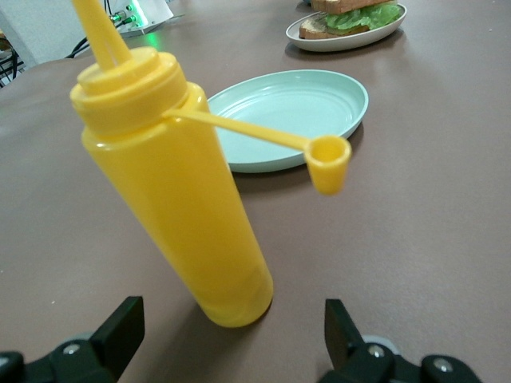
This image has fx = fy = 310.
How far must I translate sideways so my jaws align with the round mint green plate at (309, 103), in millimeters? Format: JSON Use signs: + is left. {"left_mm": -74}
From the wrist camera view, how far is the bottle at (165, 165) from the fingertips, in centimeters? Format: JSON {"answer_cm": 9.3}
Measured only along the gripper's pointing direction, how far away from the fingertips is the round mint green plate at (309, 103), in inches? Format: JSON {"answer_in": 8.6}
